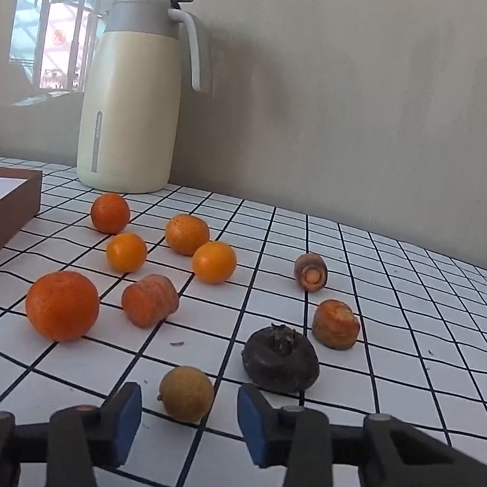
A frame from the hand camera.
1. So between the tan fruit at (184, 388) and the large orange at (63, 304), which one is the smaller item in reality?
tan fruit
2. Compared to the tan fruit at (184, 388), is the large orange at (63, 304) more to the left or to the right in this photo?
left
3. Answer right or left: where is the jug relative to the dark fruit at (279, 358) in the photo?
left
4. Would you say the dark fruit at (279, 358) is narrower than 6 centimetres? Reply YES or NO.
YES
